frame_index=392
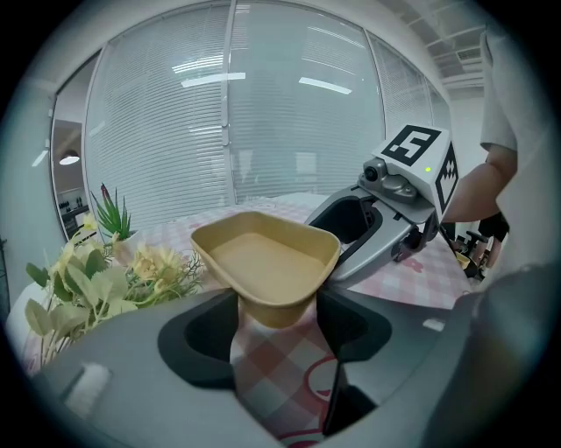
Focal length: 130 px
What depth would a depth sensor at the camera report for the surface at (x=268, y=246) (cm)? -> ~18.3 cm
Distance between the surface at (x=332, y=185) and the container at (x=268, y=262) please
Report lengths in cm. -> ~78.2 cm
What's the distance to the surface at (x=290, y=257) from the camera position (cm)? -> ~16.3 cm
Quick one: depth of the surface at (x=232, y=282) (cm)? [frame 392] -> ~8.6 cm
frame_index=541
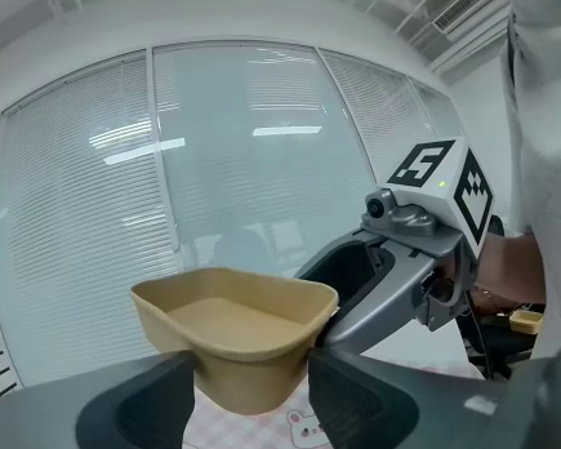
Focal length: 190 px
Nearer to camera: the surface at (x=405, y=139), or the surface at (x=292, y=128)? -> The surface at (x=292, y=128)
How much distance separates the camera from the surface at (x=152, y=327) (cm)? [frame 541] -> ~9.4 cm
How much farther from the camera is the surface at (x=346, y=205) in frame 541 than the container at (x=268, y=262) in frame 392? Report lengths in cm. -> 85.2 cm
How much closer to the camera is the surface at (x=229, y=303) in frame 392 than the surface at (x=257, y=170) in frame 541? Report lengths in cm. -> 79.8 cm
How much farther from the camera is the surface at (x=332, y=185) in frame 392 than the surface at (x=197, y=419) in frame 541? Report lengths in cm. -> 55.9 cm
